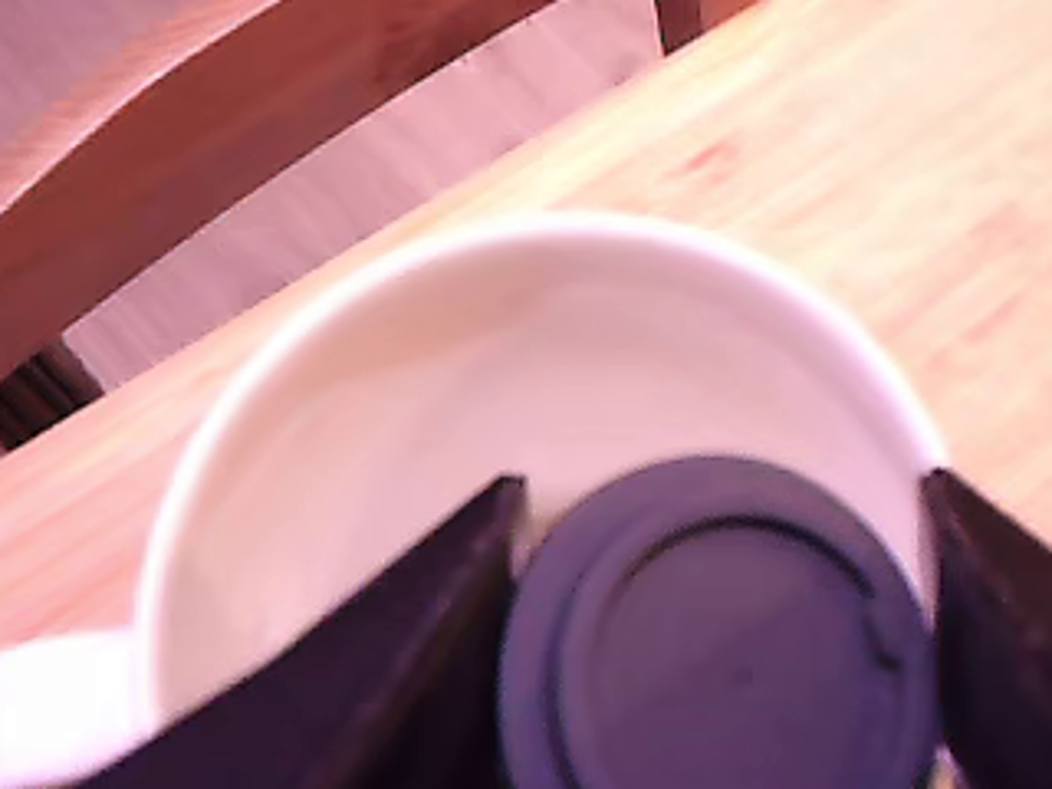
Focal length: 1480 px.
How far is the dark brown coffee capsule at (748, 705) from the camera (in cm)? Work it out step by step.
Actual size: about 3.2 cm
Edges: (498, 705), (935, 705)
Size in pixels = 935 - 498 = 437 px
Depth = focal length * actual size / size in pixels = 1480 * 3.2 / 437 = 10.8 cm
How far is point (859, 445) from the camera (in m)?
0.160
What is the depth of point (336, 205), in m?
1.091
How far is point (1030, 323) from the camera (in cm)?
24.4
